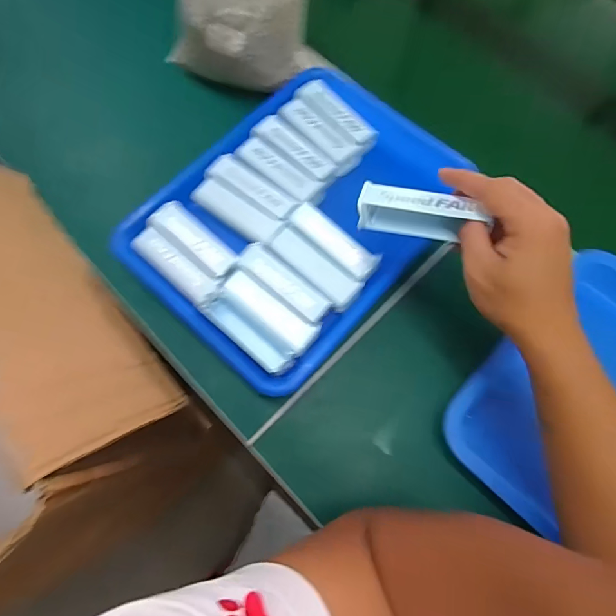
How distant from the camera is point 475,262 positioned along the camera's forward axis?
28.7 cm

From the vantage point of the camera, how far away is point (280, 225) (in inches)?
16.58

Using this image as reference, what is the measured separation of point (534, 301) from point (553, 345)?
3.2 centimetres

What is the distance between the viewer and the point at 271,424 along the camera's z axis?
0.383m

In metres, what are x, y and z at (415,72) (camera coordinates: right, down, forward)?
(0.215, -0.473, 0.809)

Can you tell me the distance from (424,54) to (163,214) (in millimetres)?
665

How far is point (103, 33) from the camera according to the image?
0.593 metres

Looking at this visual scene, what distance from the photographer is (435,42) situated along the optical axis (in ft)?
2.556

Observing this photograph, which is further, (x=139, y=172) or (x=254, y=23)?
(x=139, y=172)

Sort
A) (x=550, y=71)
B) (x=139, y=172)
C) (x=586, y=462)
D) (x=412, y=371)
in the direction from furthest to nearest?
1. (x=550, y=71)
2. (x=139, y=172)
3. (x=412, y=371)
4. (x=586, y=462)

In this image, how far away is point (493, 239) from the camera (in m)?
0.291

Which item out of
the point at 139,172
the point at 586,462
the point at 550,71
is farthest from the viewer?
the point at 550,71

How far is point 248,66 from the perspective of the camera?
1.568ft

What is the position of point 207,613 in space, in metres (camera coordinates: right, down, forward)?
(-0.050, 0.153, 0.202)

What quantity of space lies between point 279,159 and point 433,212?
20.8 cm

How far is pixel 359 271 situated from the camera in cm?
40.1

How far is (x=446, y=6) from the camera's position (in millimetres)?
748

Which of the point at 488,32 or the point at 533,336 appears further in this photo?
the point at 488,32

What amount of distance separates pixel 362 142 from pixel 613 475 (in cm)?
37.6

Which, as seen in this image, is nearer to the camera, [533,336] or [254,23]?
[533,336]

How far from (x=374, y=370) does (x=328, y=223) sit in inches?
6.21

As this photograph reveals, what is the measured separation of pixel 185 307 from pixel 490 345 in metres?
0.294

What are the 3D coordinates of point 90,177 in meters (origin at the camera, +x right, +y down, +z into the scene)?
(-0.332, -0.199, 0.616)
